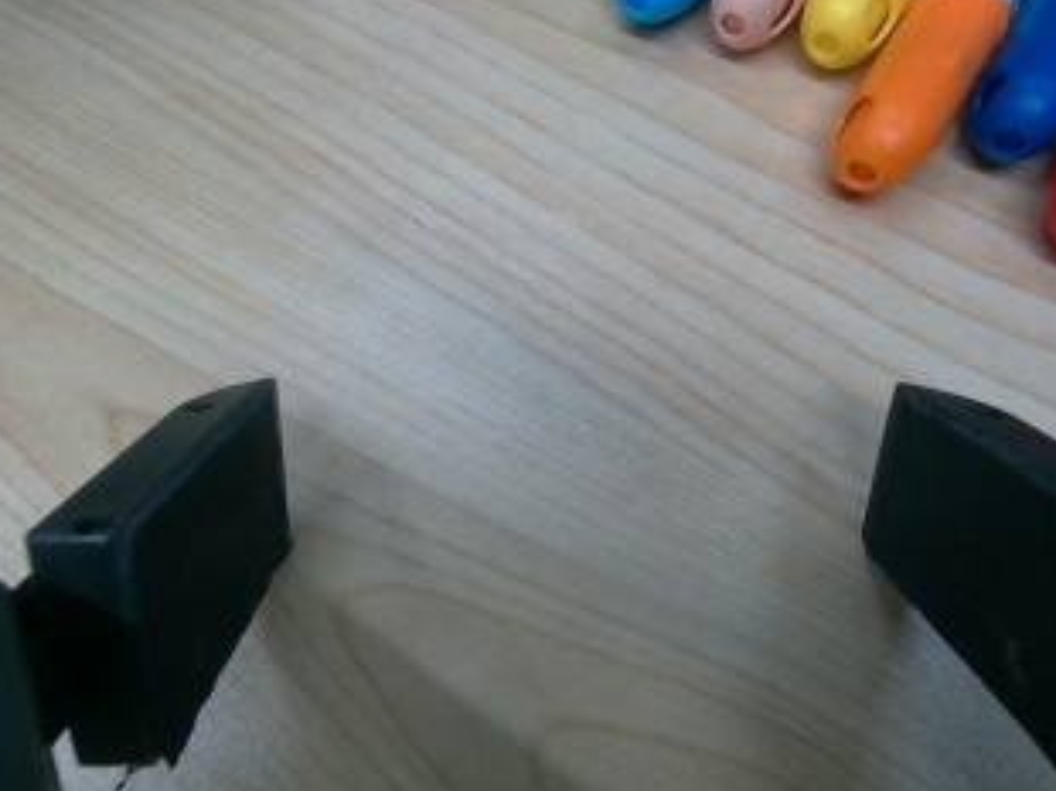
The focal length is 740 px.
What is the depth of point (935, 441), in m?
0.078
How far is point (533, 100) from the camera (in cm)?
14.1
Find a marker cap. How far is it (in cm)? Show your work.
Location: (907, 86)
Edges: (872, 59), (956, 111)
Apparent size = √((956 − 872)² + (111 − 59)²) = 99 px
Physical size ≈ 1.6 cm
Distance = focal length × physical size / apparent size = 740 × 1.6 / 99 = 12.0 cm
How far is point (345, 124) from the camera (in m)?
0.138
